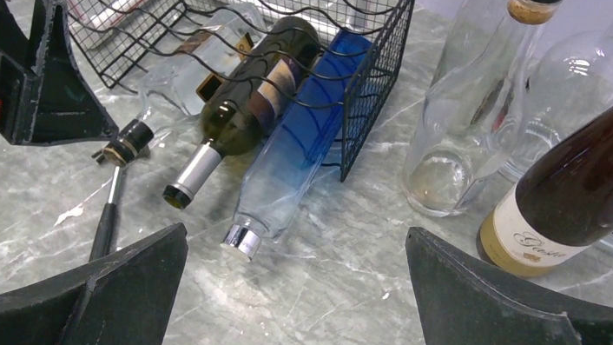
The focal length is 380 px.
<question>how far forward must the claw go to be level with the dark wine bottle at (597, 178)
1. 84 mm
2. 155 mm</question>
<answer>1</answer>
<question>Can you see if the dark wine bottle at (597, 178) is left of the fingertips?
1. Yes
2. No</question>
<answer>2</answer>
